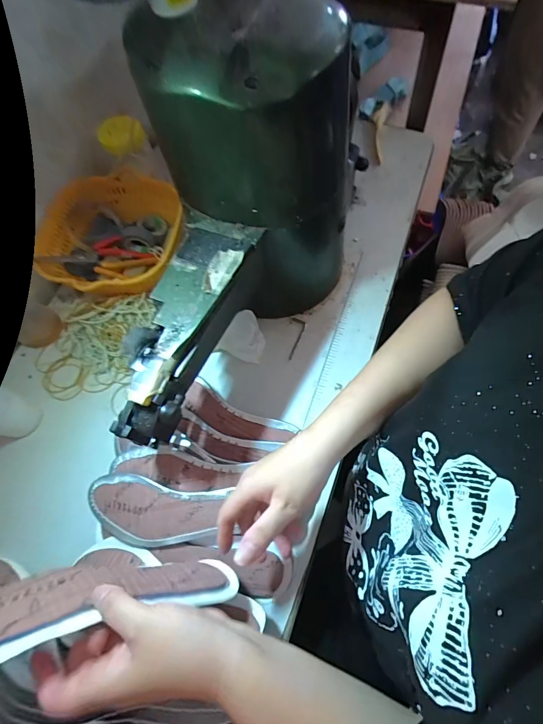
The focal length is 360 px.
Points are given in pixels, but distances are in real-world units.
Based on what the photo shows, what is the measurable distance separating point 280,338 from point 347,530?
0.29m

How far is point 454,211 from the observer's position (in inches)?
39.15

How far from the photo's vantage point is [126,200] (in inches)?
24.78

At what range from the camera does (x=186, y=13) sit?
31.4 centimetres

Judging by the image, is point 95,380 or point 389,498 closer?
point 389,498

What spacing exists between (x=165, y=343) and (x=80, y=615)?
0.743 feet

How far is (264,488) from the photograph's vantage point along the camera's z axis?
0.32m

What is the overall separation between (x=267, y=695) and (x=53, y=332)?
0.55m

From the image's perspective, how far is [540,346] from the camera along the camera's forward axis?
0.18 metres

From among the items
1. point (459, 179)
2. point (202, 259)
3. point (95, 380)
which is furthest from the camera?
point (459, 179)

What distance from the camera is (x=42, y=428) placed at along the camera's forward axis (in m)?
0.53

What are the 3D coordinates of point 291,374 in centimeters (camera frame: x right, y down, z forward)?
(3.4, 2.0, 53.7)

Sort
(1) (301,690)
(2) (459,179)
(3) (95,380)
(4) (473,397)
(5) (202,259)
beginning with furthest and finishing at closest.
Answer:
(2) (459,179) → (3) (95,380) → (5) (202,259) → (1) (301,690) → (4) (473,397)

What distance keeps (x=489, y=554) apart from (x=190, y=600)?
10.92 inches

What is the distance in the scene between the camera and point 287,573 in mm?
424

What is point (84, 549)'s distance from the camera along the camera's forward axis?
46.2 centimetres

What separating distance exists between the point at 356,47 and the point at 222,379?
1.14 meters

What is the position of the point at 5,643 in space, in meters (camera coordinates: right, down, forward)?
(-0.179, 0.193, 0.259)

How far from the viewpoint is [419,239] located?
131.6 centimetres

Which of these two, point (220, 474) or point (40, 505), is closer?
point (220, 474)

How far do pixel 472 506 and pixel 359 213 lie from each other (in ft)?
1.85

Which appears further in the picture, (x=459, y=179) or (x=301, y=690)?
(x=459, y=179)

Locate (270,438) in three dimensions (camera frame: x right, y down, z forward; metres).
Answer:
(0.003, 0.103, 0.474)
